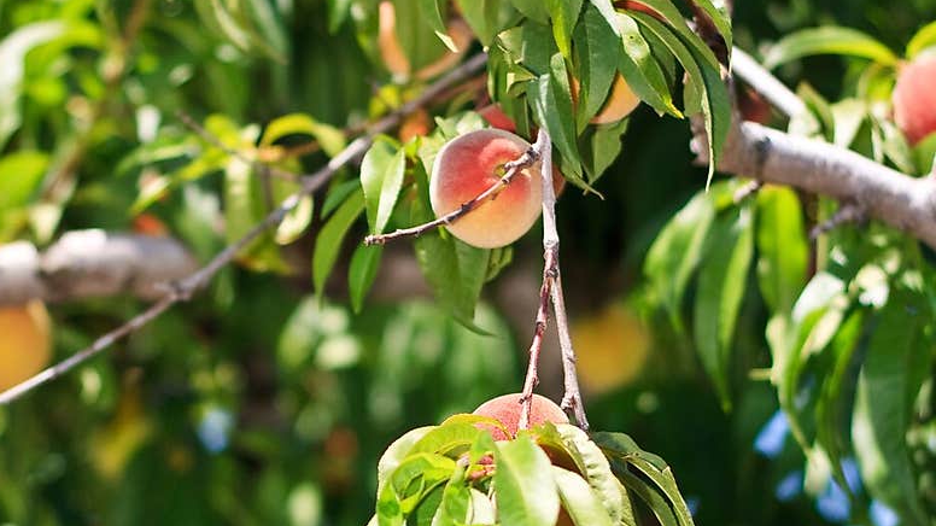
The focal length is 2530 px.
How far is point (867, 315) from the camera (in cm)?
238.0
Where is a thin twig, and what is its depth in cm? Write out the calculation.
Location: (545, 273)
Edges: (522, 430), (545, 132)
Size in the image = √((545 - 522)² + (430 - 132)²) = 299 px
Physical size ≈ 19.7 cm
Distance = focal length × physical size / size in the image = 2530 × 19.7 / 299 = 166.7 cm
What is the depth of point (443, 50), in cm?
242.5
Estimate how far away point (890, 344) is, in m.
2.285
